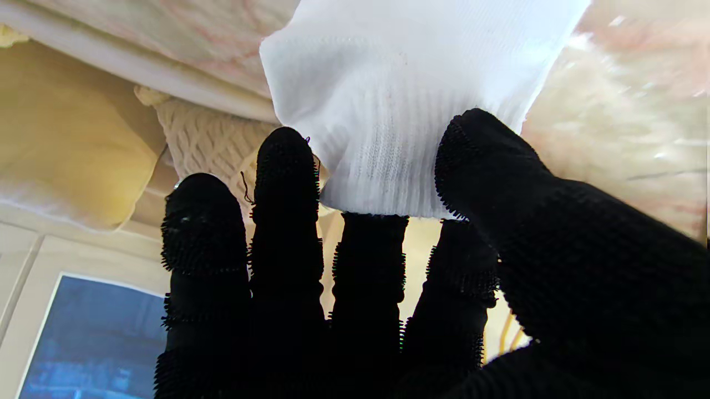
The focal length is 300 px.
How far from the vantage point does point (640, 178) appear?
0.254 metres

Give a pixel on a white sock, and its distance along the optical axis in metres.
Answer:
(410, 94), 0.095 metres

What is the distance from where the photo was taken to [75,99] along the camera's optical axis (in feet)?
1.244

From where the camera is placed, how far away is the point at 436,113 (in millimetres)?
96

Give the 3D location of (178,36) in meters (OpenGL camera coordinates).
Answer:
(-0.182, 0.176, -0.319)

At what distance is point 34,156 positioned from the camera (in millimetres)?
339

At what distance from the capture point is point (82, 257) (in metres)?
0.335

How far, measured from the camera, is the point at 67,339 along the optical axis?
0.323 m

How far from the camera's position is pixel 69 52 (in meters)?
0.385

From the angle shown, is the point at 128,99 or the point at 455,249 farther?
the point at 128,99

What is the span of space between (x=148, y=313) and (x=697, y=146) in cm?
52.0

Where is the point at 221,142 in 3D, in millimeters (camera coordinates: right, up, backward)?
(-189, 90, -447)

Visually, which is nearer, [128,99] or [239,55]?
[239,55]

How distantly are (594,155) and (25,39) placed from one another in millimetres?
641

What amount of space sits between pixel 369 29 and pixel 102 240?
0.398 meters

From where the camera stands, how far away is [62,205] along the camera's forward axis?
33.6 centimetres

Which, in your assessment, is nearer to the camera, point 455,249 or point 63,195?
point 455,249

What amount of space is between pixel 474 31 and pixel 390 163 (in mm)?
48
